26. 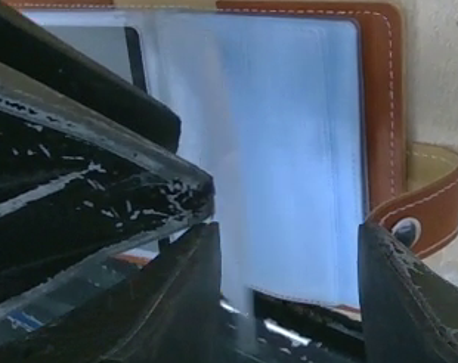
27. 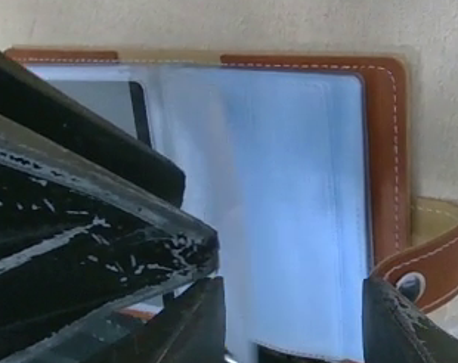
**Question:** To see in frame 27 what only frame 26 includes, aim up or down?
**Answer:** down

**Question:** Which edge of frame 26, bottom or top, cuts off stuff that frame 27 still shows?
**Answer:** top

